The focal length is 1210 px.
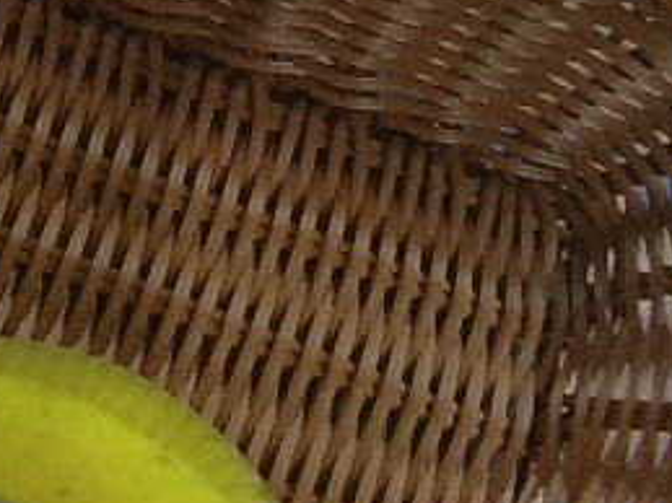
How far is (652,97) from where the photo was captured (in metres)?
0.217

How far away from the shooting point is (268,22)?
0.720 feet

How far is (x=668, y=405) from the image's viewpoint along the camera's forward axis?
222 mm

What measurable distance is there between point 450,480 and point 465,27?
0.084 metres

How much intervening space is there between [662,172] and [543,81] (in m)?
0.029

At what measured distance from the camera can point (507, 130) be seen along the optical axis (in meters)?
0.235

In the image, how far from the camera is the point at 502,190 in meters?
0.242

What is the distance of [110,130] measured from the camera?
0.228m

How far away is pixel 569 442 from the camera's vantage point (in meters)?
0.235

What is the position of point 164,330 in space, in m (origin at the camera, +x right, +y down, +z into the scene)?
(-0.032, 0.015, 0.225)

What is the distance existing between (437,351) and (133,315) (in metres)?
0.058

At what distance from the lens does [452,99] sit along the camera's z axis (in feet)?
0.752

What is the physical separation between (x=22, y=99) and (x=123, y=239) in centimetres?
3.3

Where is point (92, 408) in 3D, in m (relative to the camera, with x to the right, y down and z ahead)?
(-0.027, 0.017, 0.135)

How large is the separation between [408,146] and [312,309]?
0.037 metres

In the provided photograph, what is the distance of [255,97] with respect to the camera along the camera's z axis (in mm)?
234

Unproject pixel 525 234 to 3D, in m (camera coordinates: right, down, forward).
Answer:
(0.037, -0.004, 0.242)

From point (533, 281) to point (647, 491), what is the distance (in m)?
0.045
